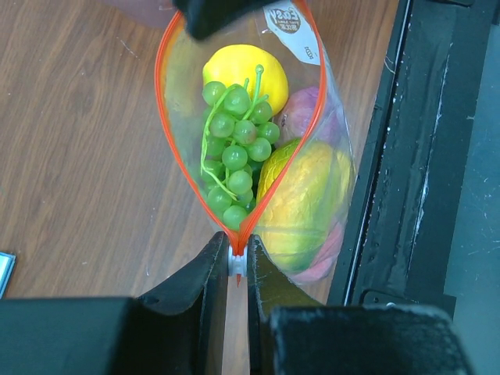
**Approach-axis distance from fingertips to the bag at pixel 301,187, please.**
Around 5.9 centimeters to go.

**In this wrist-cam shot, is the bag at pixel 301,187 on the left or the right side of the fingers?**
Right, as far as I can tell.

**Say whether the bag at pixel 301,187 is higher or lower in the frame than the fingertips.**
In the frame, the bag at pixel 301,187 appears higher than the fingertips.

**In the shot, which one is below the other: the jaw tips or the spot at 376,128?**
In the shot, the jaw tips are below the spot at 376,128.

